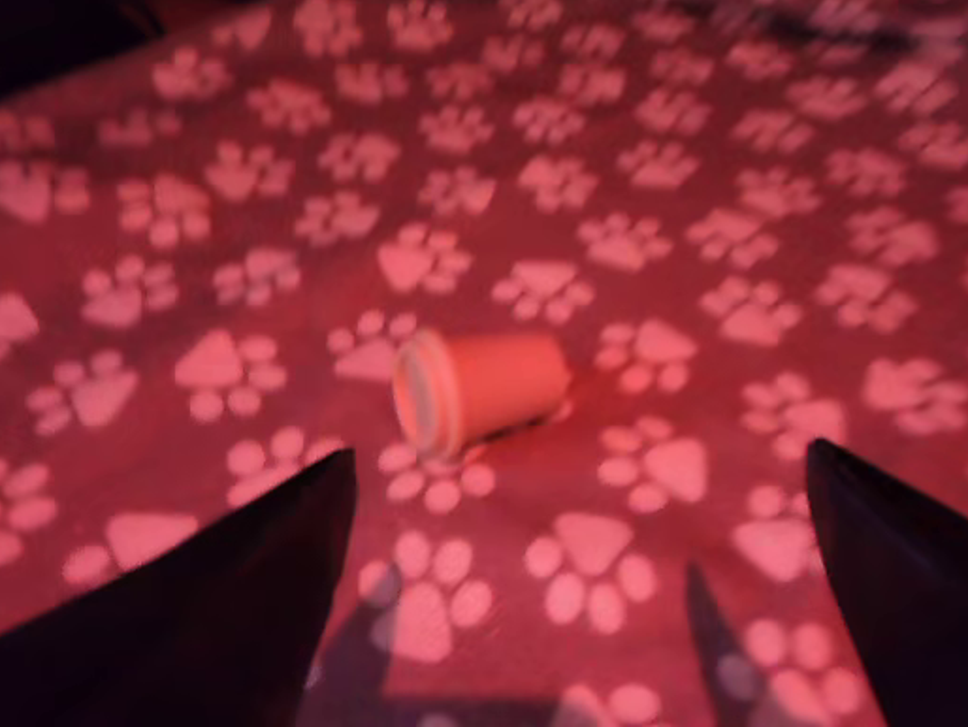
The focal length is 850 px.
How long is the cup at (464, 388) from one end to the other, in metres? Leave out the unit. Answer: 0.048
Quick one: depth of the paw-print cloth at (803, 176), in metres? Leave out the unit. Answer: 0.350
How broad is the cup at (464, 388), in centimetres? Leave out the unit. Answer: 2.9
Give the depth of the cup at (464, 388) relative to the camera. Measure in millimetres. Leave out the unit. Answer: 224
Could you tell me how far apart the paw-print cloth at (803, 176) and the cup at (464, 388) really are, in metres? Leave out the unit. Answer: 0.193
